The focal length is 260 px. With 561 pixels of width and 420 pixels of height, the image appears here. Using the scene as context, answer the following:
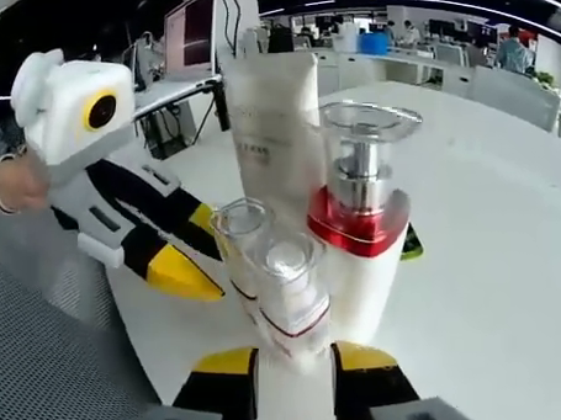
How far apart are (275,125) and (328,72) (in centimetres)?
297.6

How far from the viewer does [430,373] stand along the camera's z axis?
13.7 centimetres

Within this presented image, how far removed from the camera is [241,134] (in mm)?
124

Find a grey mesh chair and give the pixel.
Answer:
[27, 391]

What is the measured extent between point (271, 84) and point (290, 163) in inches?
1.37

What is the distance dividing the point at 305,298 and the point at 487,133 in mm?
650

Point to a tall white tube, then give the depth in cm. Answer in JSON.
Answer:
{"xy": [274, 120], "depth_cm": 10.5}

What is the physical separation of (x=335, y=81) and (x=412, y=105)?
7.384 ft

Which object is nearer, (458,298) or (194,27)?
(458,298)

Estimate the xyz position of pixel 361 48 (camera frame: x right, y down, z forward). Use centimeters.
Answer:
(84.1, -177.0, 232.0)

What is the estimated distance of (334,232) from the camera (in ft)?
0.308

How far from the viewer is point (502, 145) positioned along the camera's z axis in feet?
1.339

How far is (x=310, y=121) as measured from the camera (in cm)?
9.4

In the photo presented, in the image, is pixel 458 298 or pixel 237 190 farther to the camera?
pixel 237 190

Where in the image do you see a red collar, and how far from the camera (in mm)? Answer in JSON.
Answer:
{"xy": [358, 230], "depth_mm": 90}

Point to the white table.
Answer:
[520, 255]

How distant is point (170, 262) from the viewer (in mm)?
137

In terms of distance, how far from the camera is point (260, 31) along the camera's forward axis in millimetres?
3118

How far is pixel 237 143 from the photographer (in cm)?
13.0

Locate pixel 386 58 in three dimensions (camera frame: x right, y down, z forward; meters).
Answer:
(0.991, -1.496, 2.056)
